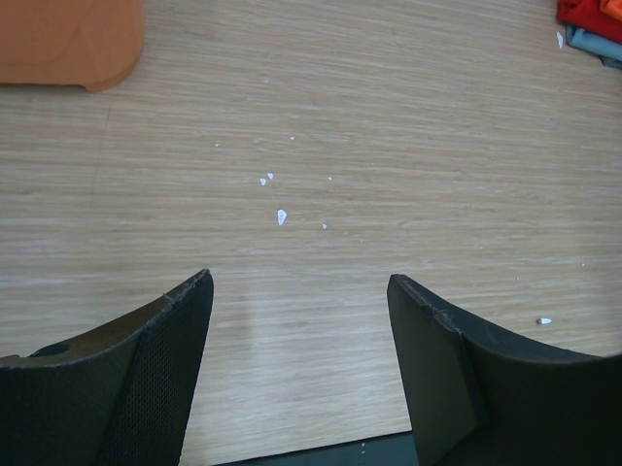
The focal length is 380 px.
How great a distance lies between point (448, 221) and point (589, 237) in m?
0.223

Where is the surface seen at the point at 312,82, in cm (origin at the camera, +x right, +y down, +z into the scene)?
(0.1, -17.6, 43.6)

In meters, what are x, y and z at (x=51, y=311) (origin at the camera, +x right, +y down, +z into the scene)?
(-0.218, 0.064, 0.317)

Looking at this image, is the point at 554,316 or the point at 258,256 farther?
the point at 554,316

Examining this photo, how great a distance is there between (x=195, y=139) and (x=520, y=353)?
1.210ft

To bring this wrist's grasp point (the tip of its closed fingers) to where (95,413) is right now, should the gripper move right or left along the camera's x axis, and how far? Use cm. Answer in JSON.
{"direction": "left", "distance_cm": 3.4}

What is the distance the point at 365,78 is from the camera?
459 millimetres

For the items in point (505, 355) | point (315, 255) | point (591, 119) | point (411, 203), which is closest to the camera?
point (505, 355)

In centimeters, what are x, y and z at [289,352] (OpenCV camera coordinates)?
(-2.2, 11.3, 36.6)

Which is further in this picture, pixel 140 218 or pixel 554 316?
pixel 554 316

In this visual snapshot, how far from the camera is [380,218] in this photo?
1.391 ft

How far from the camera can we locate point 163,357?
96 mm

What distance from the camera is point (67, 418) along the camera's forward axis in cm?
5.9

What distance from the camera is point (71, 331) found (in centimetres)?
31.8

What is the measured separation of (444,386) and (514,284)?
0.424 meters

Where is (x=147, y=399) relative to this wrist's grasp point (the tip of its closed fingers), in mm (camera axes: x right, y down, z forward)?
(-34, 19, -63)

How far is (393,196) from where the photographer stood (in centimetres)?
43.5

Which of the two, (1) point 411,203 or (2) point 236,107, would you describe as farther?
(1) point 411,203

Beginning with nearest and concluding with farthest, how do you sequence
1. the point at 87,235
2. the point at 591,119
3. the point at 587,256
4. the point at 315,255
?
the point at 87,235
the point at 315,255
the point at 587,256
the point at 591,119

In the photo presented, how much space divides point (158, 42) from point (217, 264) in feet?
0.791

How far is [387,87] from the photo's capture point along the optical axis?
465 millimetres

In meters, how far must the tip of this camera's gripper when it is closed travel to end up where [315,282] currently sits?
0.241

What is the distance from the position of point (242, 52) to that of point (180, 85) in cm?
8.1

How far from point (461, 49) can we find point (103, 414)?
58.4 centimetres

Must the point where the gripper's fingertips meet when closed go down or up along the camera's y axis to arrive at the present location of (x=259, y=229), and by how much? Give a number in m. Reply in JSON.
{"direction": "up", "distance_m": 0.024}

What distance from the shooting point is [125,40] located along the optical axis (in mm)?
314

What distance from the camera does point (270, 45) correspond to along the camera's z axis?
0.431 m
